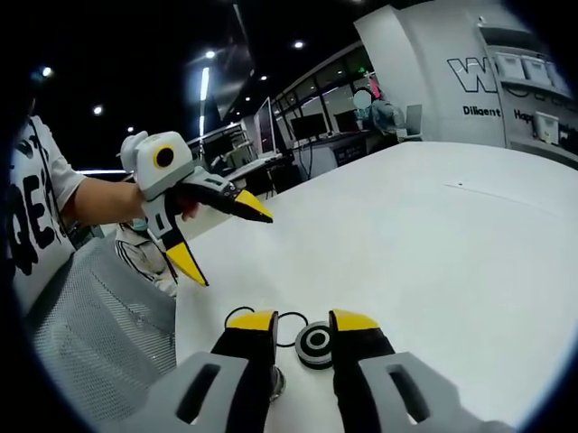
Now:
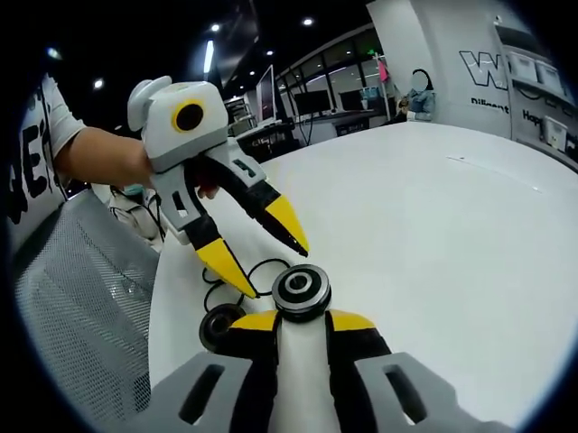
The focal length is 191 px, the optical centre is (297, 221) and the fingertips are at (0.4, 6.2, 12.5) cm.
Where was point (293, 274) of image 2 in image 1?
[313, 331]
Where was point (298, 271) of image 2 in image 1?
[317, 329]
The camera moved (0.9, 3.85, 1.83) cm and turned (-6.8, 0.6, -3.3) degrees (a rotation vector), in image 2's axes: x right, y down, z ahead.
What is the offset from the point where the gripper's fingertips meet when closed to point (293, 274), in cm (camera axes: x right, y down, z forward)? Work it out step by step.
In image 1: (313, 331)
Lens distortion: too large to triangulate
Estimated depth ~ 13.5 cm
Right of the camera ~ -0.3 cm
Down from the camera ~ 3.9 cm
Offset = (right, down, depth) - fingertips = (-0.3, 3.9, 13.5) - (0.4, 6.2, 12.5) = (-0.7, -2.3, 1.0) cm
Between the fingers? no
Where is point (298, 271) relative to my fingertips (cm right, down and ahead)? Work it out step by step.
In image 1: (317, 329)
Lens distortion: too large to triangulate
Estimated depth ~ 13.7 cm
Right of the camera = (x - centre x) * depth / focal length = (298 - 297) * 13.7 / 191 = 0.1 cm
Down from the camera = (y - centre y) * depth / focal length = (271 - 221) * 13.7 / 191 = 3.6 cm
Offset = (right, down, depth) - fingertips = (0.1, 3.6, 13.7) - (0.4, 6.2, 12.5) = (-0.3, -2.6, 1.2) cm
Between the fingers? no
